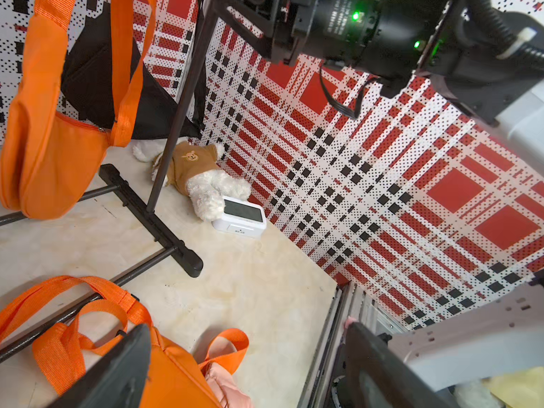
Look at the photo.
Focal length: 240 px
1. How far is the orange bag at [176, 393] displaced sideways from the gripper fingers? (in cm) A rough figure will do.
8 left
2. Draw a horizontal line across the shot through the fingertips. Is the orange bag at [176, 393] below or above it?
below
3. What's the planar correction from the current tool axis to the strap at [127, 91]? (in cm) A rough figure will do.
16 left; 7 up
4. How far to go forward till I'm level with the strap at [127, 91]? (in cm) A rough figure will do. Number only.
27
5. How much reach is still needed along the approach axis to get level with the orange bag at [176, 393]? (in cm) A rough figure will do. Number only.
9
